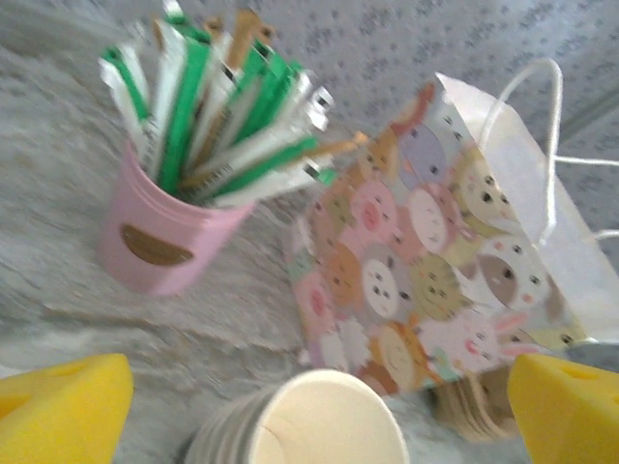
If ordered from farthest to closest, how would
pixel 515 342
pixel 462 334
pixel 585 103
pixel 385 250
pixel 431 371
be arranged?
pixel 585 103 > pixel 385 250 > pixel 431 371 > pixel 462 334 > pixel 515 342

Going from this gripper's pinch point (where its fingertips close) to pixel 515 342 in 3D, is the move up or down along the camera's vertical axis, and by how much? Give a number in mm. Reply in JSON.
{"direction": "down", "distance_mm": 35}

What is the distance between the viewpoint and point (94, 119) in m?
0.418

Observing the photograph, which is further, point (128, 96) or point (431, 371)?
point (431, 371)

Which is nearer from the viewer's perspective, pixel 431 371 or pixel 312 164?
pixel 312 164

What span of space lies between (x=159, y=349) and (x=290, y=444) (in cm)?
14.5

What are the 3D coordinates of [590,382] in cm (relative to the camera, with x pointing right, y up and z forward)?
(5.4, -3.0, 7.4)

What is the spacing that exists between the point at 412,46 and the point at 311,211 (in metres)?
0.378

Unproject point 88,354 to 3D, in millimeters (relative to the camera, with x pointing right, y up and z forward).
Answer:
(-185, -100, 309)

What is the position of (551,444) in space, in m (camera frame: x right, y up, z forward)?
(0.050, -0.044, 0.078)

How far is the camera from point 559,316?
219mm

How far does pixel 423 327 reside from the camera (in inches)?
11.57

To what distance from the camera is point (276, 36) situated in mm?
563

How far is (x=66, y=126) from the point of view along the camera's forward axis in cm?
39.6

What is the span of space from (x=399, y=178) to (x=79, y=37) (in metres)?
0.437

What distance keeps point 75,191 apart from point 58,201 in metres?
0.019

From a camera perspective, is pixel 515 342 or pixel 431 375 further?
pixel 431 375

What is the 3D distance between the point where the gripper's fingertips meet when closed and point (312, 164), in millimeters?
158

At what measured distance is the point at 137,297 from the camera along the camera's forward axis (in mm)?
352

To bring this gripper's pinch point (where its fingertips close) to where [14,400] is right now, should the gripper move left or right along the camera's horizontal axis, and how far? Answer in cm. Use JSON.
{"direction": "left", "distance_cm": 5.8}

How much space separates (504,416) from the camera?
451 millimetres

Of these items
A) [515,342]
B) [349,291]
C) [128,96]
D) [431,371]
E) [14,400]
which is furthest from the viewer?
[349,291]

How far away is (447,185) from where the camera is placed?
27.4 cm

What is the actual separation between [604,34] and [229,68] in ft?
2.417

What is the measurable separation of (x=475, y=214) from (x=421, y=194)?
0.048 m

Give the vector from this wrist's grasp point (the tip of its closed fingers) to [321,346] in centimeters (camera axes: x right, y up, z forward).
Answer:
(0.6, -8.6, 30.9)

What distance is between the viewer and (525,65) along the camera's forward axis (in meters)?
0.682
